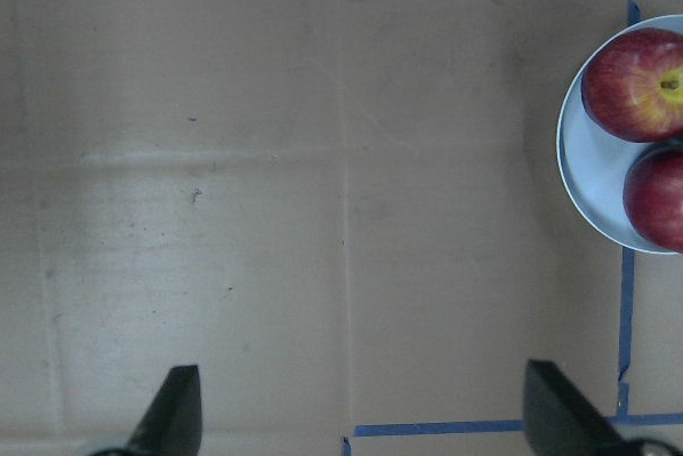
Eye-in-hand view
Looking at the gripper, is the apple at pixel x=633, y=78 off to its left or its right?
right
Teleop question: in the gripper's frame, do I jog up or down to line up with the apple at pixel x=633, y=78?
up
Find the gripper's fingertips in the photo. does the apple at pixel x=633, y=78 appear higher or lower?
higher
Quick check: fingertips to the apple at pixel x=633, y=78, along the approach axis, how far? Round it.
20 centimeters
